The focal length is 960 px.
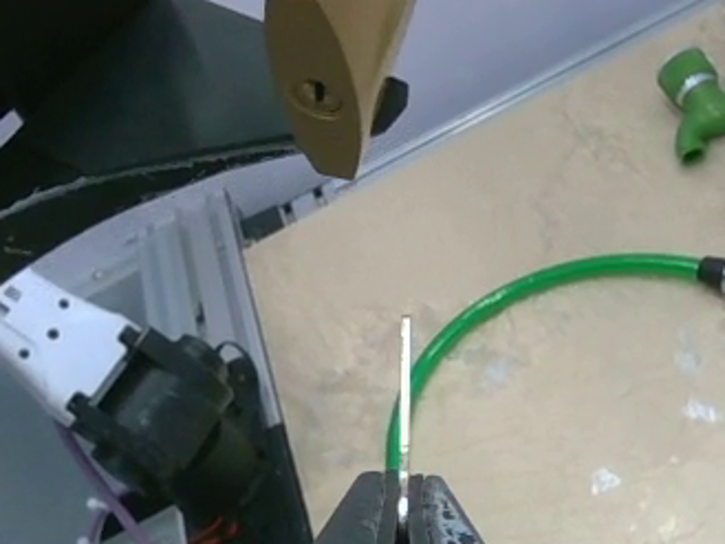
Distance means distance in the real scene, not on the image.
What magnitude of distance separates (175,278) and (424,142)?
239 mm

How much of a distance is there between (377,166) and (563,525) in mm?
390

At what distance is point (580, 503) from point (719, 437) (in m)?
0.088

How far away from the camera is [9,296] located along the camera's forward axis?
53.2cm

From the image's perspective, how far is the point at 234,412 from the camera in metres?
0.654

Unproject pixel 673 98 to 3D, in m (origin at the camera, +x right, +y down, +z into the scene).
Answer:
(0.224, -0.125, 0.683)

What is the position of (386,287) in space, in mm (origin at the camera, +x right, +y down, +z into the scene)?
(19, 12, 713)

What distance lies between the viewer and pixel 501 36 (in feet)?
2.670

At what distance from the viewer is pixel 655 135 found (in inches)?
27.34

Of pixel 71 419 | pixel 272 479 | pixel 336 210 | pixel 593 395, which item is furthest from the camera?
pixel 336 210

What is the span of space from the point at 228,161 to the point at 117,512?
466 mm

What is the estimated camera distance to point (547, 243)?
672 mm

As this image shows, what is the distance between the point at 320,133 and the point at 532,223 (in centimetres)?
51.7

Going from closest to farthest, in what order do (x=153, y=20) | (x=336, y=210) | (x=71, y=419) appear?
(x=153, y=20)
(x=71, y=419)
(x=336, y=210)

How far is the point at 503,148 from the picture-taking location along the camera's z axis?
75.2cm

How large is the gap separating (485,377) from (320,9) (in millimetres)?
487

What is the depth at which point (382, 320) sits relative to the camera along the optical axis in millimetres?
693

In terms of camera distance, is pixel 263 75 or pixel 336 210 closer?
pixel 263 75

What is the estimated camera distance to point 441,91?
835 millimetres

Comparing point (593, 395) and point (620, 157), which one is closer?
point (593, 395)

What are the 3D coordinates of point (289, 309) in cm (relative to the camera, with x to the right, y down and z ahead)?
(-5.5, 3.0, 74.0)

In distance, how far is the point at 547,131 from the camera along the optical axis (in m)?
0.743

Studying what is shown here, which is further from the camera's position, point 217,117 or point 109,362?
point 109,362
